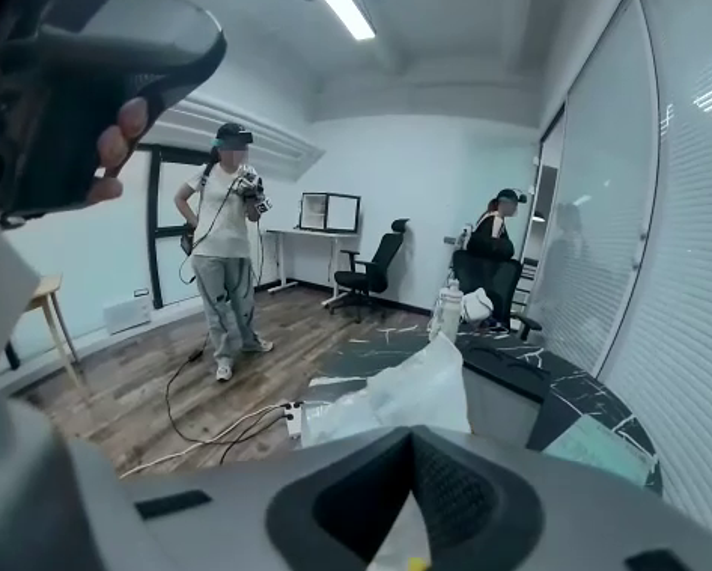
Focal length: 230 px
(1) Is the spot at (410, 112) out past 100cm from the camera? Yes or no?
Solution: Yes
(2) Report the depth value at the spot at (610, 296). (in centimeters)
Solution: Roughly 47.8cm
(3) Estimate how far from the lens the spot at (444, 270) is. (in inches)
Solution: Roughly 101.5in
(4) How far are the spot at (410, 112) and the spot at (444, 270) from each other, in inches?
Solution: Roughly 81.4in
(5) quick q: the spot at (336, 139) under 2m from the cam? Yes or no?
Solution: No
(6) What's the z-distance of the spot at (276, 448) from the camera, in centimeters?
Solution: Roughly 98.6cm
